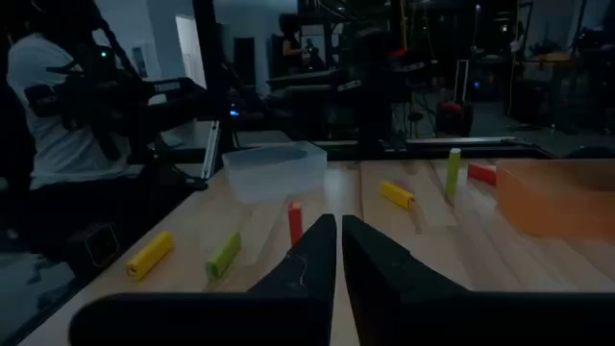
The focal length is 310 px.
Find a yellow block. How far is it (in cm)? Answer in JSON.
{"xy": [152, 253], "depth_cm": 39.9}
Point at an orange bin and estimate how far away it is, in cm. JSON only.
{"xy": [536, 179], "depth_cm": 48.6}
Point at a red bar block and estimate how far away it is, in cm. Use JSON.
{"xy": [295, 221], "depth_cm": 36.5}
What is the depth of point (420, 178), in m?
0.619
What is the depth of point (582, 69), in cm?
343.9
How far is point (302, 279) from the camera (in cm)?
6.3
